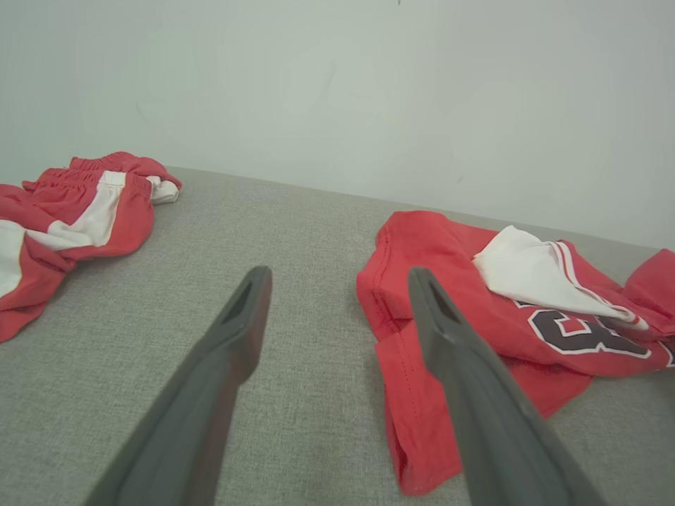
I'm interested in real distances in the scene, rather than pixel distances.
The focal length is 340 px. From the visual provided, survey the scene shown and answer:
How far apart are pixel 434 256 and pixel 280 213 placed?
17.0 cm

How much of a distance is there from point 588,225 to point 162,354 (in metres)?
0.803

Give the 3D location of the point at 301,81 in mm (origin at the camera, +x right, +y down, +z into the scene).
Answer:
(-60, -285, 566)

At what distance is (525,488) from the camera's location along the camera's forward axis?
0.167ft

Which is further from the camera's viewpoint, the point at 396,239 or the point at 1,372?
the point at 396,239

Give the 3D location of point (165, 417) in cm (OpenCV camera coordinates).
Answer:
(-3.2, 3.1, 6.0)

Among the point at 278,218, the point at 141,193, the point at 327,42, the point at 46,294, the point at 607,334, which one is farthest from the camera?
the point at 327,42

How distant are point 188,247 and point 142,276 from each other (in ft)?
0.157

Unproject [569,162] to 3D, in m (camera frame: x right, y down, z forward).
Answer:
(0.430, -0.168, 0.634)

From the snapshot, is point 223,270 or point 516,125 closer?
point 223,270

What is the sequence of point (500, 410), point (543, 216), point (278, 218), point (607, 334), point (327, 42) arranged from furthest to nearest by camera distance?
point (543, 216)
point (327, 42)
point (278, 218)
point (607, 334)
point (500, 410)

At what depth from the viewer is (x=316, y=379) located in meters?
0.203

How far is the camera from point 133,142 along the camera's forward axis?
606mm

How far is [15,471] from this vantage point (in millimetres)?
137

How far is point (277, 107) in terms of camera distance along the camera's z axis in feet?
1.919

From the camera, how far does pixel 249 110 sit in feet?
1.923

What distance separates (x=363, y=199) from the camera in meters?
0.445

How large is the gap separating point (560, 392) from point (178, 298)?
10.37 inches

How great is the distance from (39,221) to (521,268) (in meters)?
0.394

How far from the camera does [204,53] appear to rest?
21.41 inches

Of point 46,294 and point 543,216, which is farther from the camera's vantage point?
point 543,216

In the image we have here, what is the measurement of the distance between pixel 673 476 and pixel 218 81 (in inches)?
27.22

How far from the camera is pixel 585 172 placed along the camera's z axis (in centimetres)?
64.4
